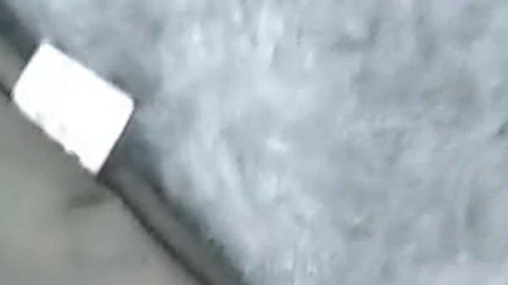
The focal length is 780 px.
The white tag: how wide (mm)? around 12 mm
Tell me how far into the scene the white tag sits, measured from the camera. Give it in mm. around 121 mm
